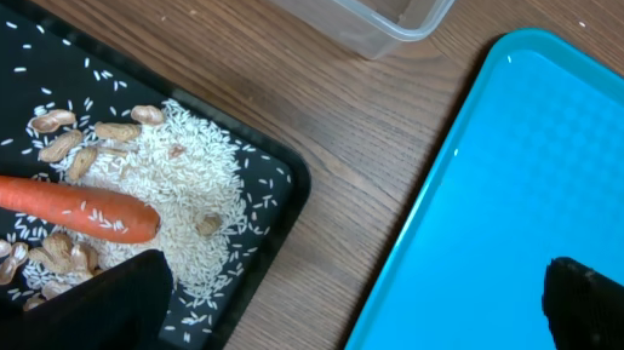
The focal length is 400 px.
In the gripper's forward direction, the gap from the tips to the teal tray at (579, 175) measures 0.229 m.
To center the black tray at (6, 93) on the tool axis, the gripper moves 0.241 m left and 0.021 m down.
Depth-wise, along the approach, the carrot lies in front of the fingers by 0.134 m.
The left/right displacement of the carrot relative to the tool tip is 0.198 m left.
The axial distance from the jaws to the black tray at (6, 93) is 0.179 m.
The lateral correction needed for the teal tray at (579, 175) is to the right.
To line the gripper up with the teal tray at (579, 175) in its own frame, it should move 0.198 m right and 0.116 m down.
